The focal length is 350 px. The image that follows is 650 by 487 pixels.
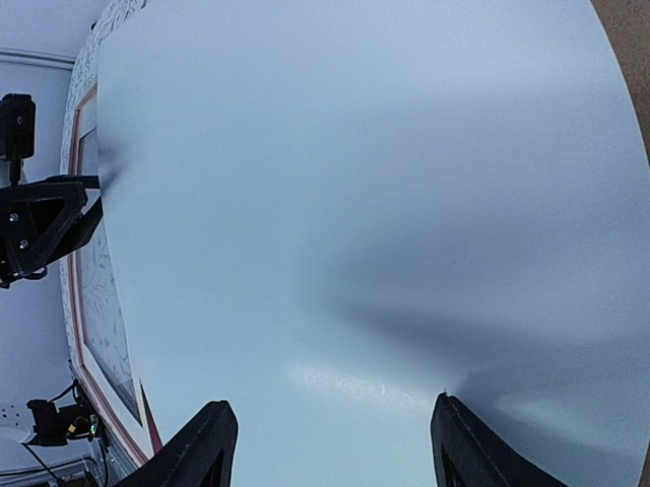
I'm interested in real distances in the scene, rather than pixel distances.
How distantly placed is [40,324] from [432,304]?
0.876m

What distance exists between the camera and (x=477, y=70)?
89 mm

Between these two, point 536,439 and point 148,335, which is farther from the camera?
point 148,335

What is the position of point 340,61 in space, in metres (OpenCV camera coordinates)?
(0.005, -0.069, 0.120)

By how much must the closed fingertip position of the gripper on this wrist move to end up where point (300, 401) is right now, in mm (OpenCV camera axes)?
(-13, 17, 46)

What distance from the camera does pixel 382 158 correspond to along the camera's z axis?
11.2 cm

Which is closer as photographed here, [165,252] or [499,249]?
[499,249]

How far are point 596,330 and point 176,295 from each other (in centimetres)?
20.9

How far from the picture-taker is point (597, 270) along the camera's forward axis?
0.072 metres

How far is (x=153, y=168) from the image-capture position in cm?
21.3

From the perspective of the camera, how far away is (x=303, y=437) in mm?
139

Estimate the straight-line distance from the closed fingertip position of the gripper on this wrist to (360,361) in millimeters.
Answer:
30

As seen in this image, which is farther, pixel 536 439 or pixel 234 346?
pixel 234 346

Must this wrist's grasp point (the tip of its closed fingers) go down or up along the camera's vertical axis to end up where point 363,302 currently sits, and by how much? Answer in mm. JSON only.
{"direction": "up", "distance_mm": 31}

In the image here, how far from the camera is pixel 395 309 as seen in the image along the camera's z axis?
111 mm

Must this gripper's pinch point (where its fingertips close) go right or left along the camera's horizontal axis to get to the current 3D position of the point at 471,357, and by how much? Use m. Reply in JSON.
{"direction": "right", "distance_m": 0.042}

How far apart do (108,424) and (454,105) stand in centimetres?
63.2

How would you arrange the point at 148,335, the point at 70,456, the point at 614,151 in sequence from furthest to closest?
the point at 70,456 > the point at 148,335 > the point at 614,151

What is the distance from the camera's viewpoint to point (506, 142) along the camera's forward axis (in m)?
0.087

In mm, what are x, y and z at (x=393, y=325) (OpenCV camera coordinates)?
(22, 28, 111)

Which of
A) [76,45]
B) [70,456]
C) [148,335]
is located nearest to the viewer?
[148,335]

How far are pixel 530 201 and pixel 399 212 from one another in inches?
1.62

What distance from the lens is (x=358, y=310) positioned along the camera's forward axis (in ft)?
0.392

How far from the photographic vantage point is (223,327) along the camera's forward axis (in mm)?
169

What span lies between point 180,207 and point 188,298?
0.177ft

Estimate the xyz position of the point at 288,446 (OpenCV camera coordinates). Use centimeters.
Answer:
(-1.8, 9.8, 14.5)
